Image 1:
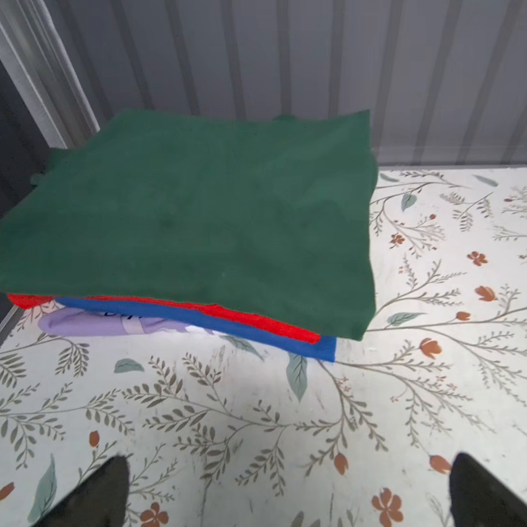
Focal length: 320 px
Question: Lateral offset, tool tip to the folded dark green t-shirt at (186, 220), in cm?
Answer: left by 7.3

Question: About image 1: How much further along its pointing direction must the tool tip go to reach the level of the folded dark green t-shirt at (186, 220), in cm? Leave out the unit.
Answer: 17.9

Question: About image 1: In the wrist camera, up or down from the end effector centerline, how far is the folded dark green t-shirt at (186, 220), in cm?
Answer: up by 2.2

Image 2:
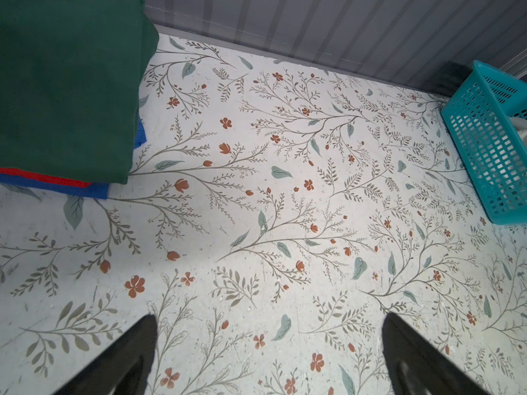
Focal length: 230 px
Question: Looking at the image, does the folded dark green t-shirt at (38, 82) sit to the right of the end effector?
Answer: no

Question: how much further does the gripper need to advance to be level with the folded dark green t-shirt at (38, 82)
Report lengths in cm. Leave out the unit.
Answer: 15.2

